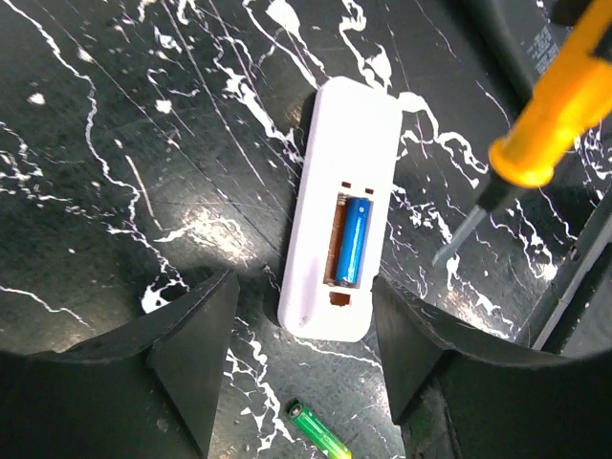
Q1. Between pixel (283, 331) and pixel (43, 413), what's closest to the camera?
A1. Pixel (43, 413).

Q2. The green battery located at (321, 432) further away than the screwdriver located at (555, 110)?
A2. Yes.

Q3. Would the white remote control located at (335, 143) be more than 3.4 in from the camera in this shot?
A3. Yes.

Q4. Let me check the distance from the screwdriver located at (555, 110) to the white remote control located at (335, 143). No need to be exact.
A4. 4 in.

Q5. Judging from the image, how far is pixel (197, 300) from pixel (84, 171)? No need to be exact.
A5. 4 in.

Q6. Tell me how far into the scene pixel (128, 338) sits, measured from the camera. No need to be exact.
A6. 3 in.

